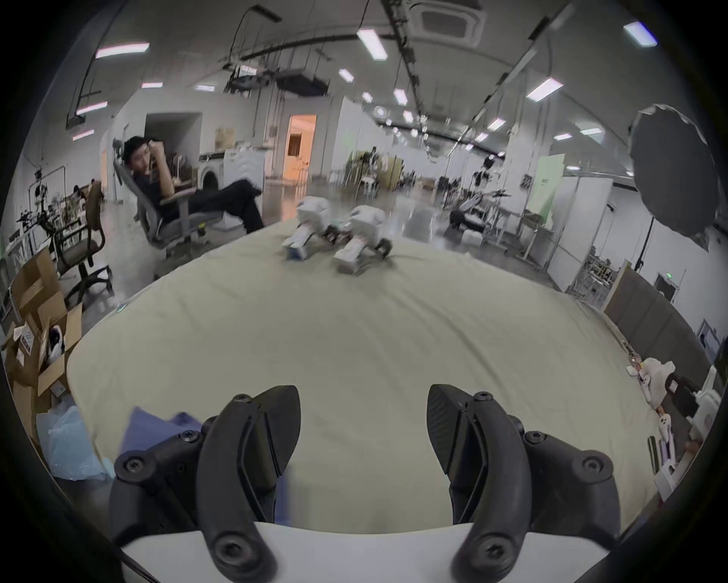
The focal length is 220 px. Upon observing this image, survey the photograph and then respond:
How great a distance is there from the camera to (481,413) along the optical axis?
0.233 ft

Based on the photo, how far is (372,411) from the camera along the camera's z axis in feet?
0.942

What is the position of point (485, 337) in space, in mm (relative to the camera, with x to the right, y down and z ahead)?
(300, 113, 472)

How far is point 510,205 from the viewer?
4.394 m

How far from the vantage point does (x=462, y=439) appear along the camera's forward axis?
0.068 meters

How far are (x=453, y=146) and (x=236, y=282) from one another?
758.6 centimetres

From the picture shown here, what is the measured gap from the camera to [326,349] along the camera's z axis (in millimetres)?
378

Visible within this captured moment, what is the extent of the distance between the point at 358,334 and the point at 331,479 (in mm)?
272

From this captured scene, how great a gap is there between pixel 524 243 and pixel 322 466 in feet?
16.937

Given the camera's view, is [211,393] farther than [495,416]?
Yes

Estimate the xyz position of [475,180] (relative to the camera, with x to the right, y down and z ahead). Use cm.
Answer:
(205.1, -205.9, 328.9)

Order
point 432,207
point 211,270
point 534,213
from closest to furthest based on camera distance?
point 211,270, point 534,213, point 432,207

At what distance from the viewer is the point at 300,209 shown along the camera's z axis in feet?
2.120

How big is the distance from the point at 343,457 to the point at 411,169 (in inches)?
298.55

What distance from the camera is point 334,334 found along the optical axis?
415 mm

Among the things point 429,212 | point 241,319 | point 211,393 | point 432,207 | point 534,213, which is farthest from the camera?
point 432,207

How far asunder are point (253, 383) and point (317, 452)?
145mm

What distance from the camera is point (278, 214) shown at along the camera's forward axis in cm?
284.1

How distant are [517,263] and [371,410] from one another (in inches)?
144.26

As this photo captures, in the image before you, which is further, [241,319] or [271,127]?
[271,127]

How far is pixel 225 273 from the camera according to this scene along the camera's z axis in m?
0.524

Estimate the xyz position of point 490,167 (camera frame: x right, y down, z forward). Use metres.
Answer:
(2.324, -2.298, 3.098)

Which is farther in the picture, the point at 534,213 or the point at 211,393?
the point at 534,213
